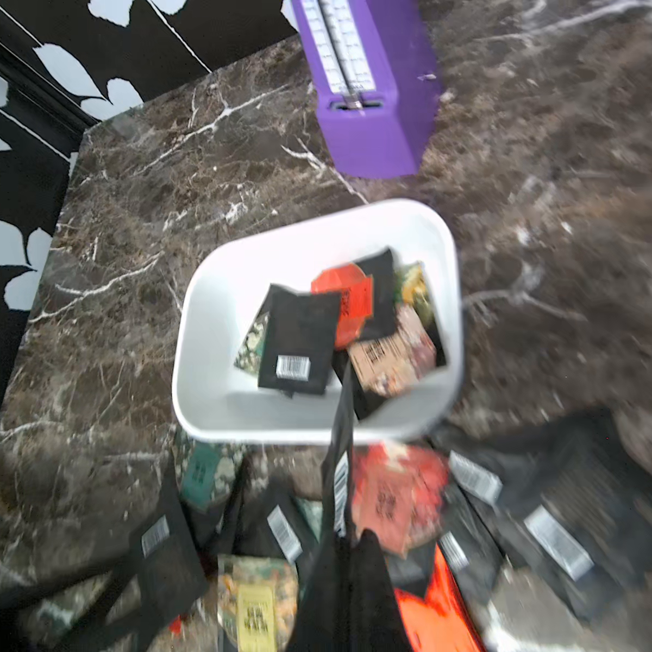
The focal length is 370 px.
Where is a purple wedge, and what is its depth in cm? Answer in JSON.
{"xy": [369, 112], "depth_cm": 30.5}
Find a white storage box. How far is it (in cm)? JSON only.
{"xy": [202, 317], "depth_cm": 34.1}
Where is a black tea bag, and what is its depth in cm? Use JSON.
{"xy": [341, 451], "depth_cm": 10.7}
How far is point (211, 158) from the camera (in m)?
0.490
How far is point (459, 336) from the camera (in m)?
0.225
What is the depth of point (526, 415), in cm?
25.7
